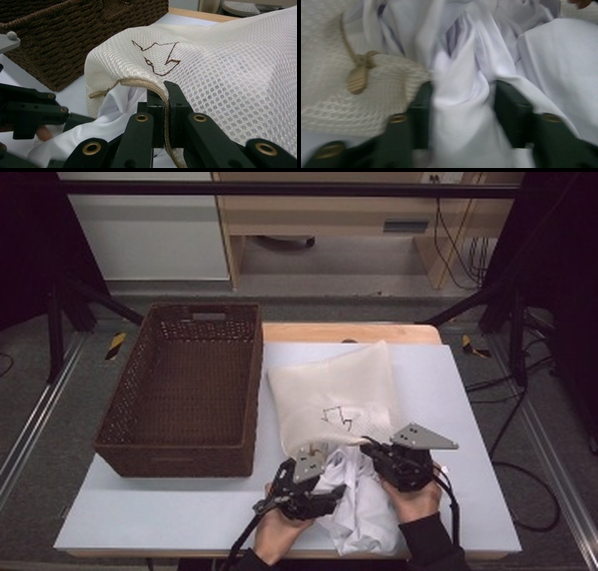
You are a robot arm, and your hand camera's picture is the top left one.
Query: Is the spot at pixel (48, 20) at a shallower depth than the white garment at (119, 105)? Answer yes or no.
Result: no
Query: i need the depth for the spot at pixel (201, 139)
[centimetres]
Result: Estimated at 5.5 centimetres.
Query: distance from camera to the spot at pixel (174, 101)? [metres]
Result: 0.080 metres, roughly.
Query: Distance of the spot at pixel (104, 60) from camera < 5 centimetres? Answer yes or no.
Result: no
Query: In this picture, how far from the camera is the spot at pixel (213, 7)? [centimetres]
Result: About 152.6 centimetres from the camera.
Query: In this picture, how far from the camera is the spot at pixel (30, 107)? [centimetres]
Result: The spot at pixel (30, 107) sits about 14.1 centimetres away.
